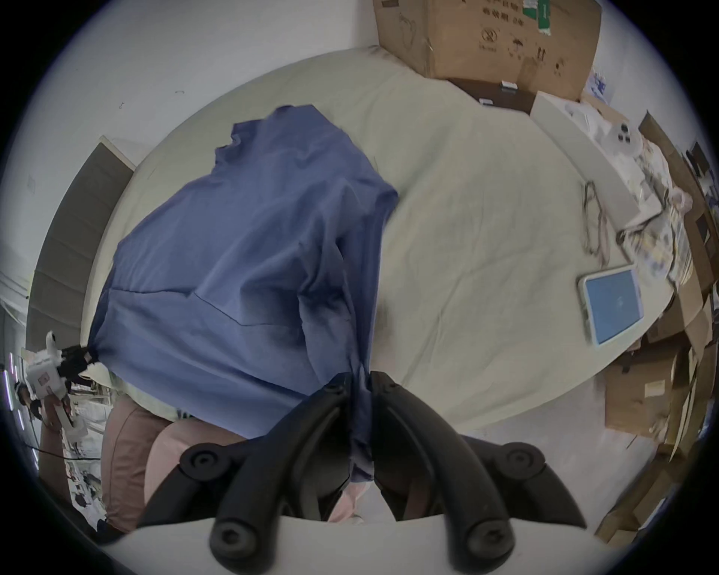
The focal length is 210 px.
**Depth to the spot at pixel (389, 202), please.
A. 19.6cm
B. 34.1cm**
A

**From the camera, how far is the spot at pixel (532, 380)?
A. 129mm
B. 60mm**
A

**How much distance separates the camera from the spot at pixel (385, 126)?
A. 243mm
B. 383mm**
A

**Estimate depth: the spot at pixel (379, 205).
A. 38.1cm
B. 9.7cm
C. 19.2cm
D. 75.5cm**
C

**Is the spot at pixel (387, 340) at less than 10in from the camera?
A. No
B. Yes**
B

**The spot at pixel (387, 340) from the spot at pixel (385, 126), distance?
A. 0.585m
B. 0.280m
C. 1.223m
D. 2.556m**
B

